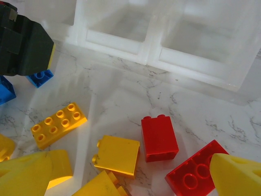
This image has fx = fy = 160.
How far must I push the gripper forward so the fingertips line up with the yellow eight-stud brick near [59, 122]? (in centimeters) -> Roughly 10.0 centimeters.
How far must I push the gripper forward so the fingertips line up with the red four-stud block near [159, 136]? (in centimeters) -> Roughly 6.3 centimeters.
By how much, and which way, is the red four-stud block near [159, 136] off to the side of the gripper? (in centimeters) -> Roughly 2.8 centimeters to the right for the red four-stud block near [159, 136].
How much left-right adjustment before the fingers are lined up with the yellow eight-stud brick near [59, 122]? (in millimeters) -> It's 91 millimeters to the left.
